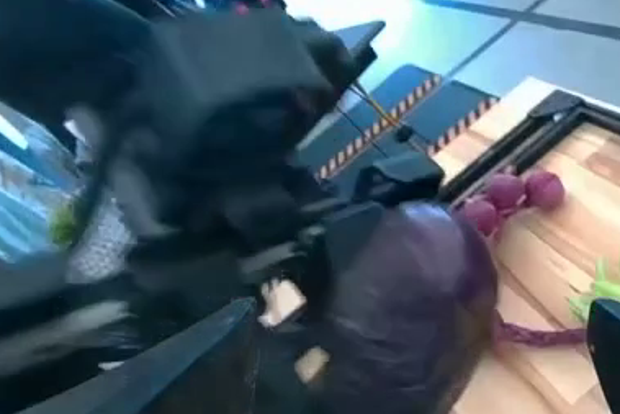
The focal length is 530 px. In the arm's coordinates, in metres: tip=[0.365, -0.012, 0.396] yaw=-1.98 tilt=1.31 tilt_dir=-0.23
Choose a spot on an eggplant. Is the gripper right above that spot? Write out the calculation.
Eggplant: at (411, 315)
Spot straight below the gripper: below the image
Gap right in the image ≈ -0.024 m
Gap up in the image ≈ 0.040 m
Image right, in the arm's axes = (cos(yaw), sin(yaw)) = (cos(-1.98), sin(-1.98)) = (-0.398, -0.917)
Image up, in the arm's axes = (-sin(yaw), cos(yaw)) = (0.917, -0.398)
Move = gap right * image right + gap up * image up = -0.024 * (-0.398, -0.917) + 0.040 * (0.917, -0.398) = (0.046, 0.006) m
Target = tip + move = (0.365, -0.012) + (0.046, 0.006) = (0.411, -0.006) m
Distance to move = sqrt(0.046^2 + 0.006^2) = 0.046 m
Lined up (within 0.02 m)? 0.046 >= 0.02, so no
